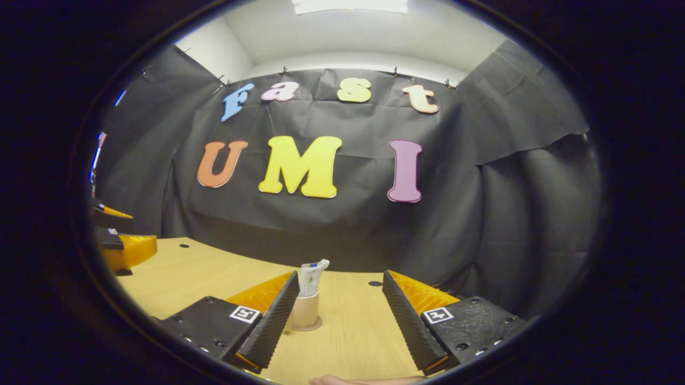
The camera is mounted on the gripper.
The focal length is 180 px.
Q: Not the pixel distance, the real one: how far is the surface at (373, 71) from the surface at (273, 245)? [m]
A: 1.355 meters
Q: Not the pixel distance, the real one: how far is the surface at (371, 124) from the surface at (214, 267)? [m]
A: 1.024 meters
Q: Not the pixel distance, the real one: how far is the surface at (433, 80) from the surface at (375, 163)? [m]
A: 1.004 meters
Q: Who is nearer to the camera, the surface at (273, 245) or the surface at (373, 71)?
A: the surface at (273, 245)
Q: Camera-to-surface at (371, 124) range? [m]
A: 0.797 meters
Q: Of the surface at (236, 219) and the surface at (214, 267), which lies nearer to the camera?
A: the surface at (214, 267)
